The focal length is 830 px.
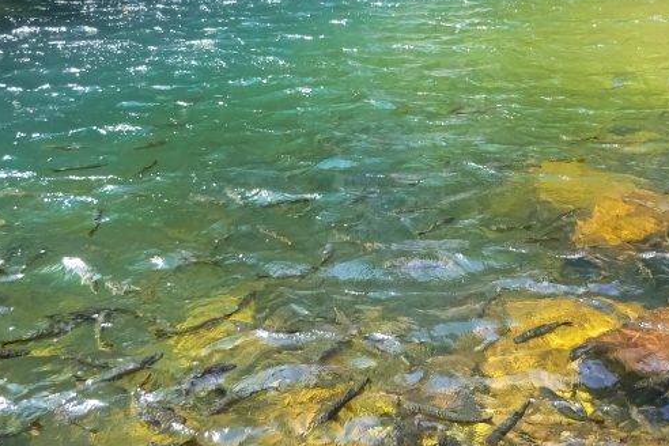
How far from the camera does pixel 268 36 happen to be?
8.84 metres

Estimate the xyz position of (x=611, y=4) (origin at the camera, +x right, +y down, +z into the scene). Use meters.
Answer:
(3.34, -2.63, 9.54)

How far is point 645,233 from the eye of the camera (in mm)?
4566

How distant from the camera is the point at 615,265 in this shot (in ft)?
14.1

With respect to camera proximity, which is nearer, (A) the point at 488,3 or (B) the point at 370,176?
(B) the point at 370,176

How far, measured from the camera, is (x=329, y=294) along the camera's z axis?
13.9 feet

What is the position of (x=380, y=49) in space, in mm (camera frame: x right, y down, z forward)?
(455, -1720, 8146)

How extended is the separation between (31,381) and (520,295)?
87.0 inches

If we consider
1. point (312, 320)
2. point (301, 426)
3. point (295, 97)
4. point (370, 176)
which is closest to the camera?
point (301, 426)

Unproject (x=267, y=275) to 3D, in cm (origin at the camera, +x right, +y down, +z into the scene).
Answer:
(-34, 26, 445)

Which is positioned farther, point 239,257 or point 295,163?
point 295,163

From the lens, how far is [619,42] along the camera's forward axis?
8.04 meters

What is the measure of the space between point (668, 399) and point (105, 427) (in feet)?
7.29

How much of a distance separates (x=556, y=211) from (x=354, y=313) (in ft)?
5.06

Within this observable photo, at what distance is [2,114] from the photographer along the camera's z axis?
6.89 m

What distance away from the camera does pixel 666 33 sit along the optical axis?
827cm

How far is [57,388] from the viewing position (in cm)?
370

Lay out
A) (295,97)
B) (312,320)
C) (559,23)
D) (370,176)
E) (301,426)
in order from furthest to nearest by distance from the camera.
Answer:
(559,23), (295,97), (370,176), (312,320), (301,426)

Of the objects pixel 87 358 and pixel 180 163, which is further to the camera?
pixel 180 163

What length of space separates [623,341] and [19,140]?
459cm

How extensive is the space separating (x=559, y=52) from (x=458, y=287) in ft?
14.5

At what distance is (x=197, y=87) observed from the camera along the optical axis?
24.2 feet

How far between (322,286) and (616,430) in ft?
5.57
